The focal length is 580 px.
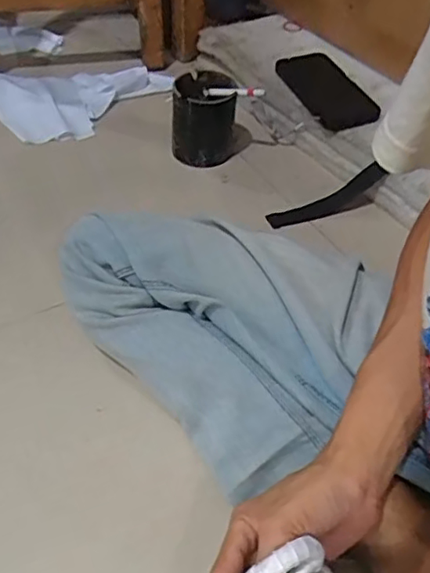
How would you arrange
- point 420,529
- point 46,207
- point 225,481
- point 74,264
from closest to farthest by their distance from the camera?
point 420,529 < point 225,481 < point 74,264 < point 46,207

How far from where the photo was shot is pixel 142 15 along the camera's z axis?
35.37 inches

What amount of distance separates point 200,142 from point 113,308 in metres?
0.35

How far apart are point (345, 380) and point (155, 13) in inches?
26.95

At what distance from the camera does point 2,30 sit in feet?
3.20

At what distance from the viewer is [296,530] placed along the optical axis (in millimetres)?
367

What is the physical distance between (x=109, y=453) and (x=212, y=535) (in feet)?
0.37

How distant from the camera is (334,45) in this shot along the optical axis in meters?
0.91

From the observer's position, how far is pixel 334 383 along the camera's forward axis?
1.521 feet

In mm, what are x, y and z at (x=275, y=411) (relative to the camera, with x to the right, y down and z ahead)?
(47, 99, 457)

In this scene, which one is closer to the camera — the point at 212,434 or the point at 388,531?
the point at 388,531

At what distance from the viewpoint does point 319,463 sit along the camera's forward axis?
15.62 inches

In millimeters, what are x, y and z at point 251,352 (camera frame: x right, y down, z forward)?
(30, 55, 477)

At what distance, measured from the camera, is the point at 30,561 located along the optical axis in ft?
1.42

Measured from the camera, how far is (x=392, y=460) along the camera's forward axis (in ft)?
1.32

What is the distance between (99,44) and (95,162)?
1.144 ft

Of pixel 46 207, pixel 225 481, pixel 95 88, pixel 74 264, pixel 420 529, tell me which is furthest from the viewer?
pixel 95 88

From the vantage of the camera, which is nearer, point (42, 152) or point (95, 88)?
point (42, 152)

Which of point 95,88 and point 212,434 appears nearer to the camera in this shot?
point 212,434

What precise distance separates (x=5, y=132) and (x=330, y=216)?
46.9cm

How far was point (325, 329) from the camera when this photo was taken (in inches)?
18.90

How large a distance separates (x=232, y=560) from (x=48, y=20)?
3.144 ft

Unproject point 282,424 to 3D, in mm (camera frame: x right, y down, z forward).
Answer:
(52, 108, 453)
